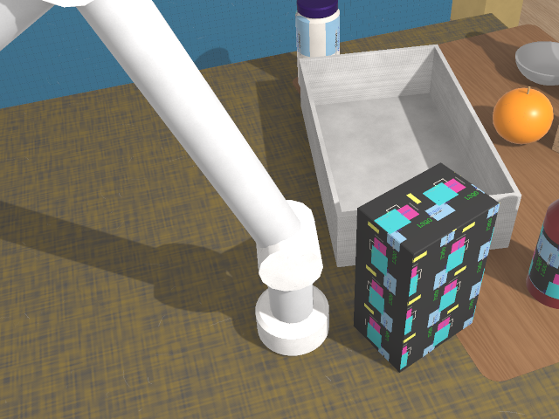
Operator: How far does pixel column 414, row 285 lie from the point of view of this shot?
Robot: 543 millimetres.
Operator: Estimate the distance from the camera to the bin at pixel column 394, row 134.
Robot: 887 millimetres.
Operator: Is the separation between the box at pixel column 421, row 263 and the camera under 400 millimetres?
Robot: No.
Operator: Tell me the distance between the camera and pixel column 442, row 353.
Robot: 639 millimetres.
